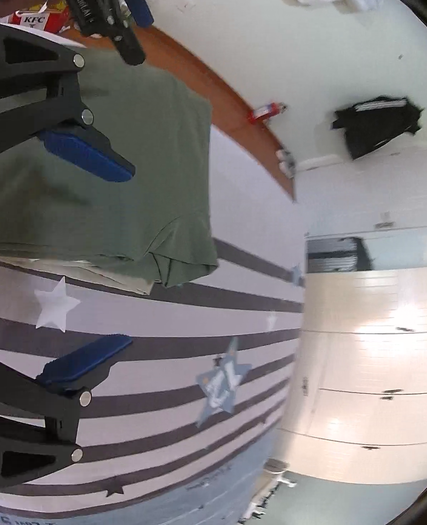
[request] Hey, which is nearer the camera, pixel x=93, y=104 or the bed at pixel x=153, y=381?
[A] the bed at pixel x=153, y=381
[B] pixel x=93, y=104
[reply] B
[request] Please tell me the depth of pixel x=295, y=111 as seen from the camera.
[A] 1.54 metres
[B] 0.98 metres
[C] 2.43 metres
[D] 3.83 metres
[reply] A
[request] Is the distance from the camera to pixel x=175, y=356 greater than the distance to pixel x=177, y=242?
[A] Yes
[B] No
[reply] A
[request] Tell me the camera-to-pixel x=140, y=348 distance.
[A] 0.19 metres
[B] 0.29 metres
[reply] B
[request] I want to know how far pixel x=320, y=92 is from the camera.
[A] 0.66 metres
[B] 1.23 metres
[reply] B
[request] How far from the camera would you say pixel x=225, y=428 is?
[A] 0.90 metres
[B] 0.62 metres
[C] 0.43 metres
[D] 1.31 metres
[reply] C
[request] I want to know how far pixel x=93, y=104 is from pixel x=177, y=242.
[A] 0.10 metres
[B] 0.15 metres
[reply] B
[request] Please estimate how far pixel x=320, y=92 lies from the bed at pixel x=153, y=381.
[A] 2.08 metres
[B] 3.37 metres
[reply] A
